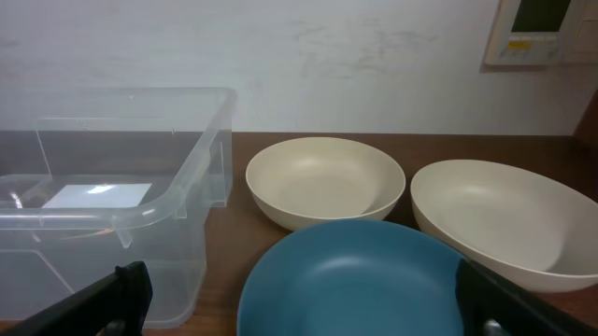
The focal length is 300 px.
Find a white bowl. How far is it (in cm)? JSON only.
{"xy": [322, 178], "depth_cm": 46.5}
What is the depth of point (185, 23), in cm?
53.3
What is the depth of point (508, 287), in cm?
7.3
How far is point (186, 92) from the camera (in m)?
0.394
